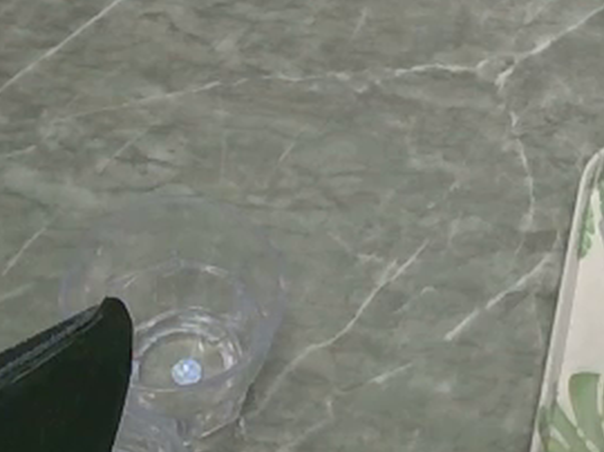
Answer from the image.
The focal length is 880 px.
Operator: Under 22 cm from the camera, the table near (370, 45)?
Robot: nope
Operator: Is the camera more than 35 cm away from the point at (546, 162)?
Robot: yep
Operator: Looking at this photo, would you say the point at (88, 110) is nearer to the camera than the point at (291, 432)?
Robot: nope
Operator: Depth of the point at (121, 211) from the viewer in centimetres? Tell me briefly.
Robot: Roughly 46.2 cm from the viewpoint.
